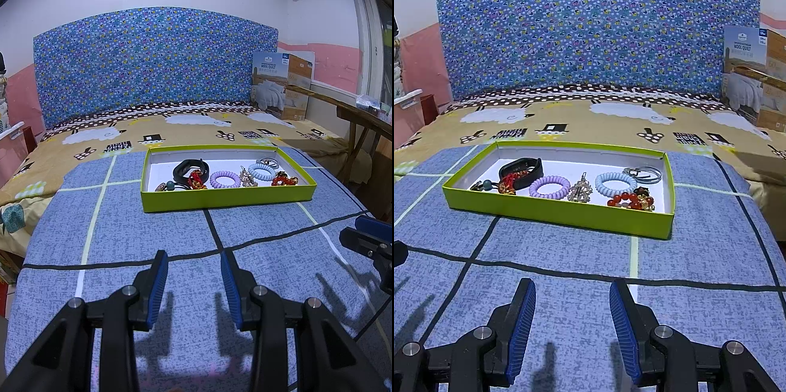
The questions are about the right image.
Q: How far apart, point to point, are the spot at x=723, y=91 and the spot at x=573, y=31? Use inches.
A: 36.5 inches
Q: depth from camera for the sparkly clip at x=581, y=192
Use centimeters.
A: 30.6 centimeters
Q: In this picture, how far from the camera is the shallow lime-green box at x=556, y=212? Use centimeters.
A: 25.3 centimeters
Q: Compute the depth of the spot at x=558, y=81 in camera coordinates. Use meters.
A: 1.315 meters
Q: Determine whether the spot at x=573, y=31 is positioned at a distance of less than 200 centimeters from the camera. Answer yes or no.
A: yes
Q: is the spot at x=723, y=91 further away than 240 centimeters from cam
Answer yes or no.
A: no
